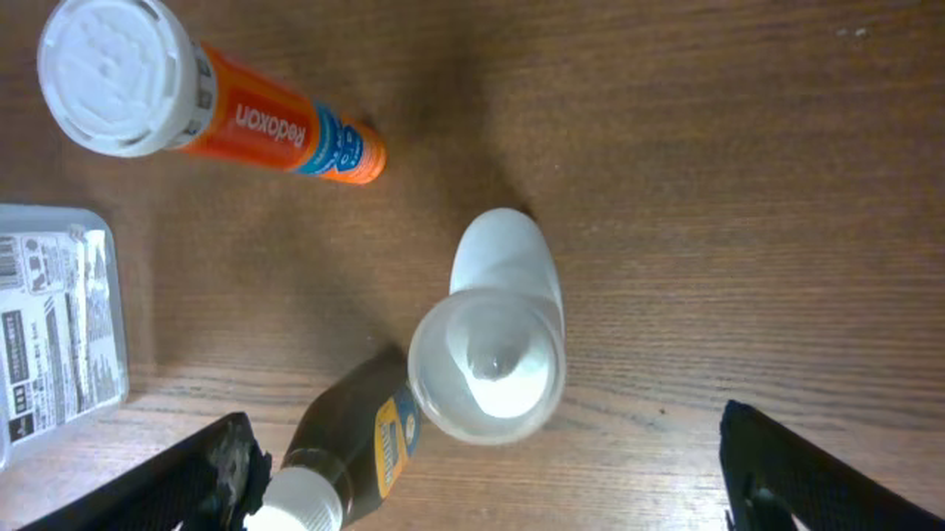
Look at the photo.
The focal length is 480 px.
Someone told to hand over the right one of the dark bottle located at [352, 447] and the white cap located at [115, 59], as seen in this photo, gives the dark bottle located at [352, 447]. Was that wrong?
no
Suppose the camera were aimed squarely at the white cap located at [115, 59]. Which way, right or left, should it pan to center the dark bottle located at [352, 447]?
right
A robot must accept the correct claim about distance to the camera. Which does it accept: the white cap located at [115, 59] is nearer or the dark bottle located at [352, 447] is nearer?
the white cap is nearer
